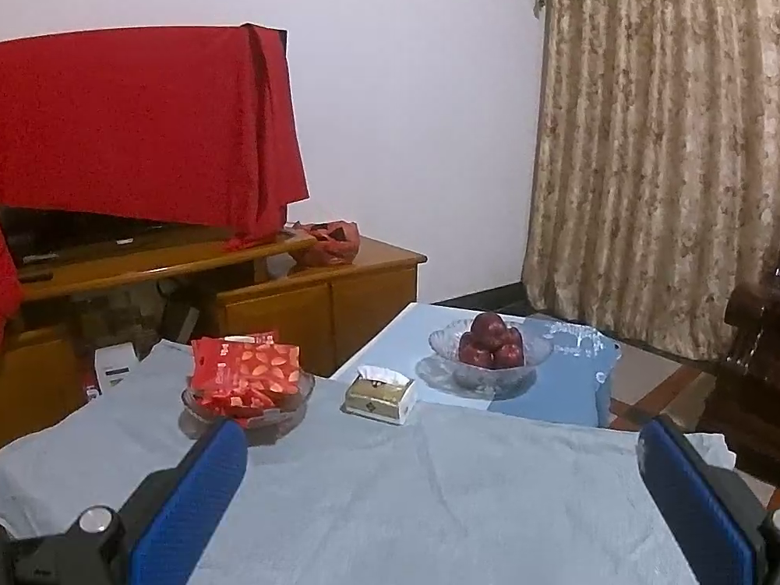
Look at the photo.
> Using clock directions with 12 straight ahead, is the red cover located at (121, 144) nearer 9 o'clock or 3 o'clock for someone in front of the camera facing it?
3 o'clock.
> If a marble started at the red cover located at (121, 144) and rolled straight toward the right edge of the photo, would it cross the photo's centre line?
Yes.
